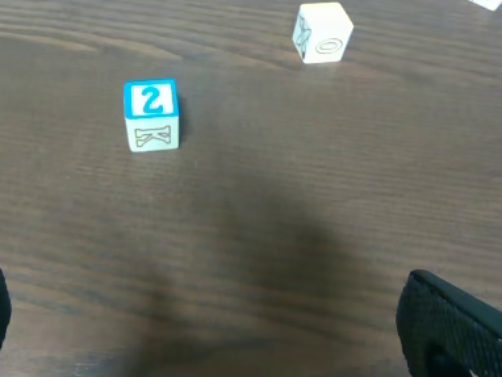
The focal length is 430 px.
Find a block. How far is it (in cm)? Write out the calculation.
Pixel: (323, 26)
Endpoints: (320, 3), (324, 62)
Span in pixels = sqrt((324 - 320)**2 + (62 - 3)**2) = 59 px
True span ~ 4.1 cm
Distance = focal length * true span / span in pixels = 430 * 4.1 / 59 = 29.9 cm
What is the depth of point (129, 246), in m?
0.221
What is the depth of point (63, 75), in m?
0.294
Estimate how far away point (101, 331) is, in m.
0.195
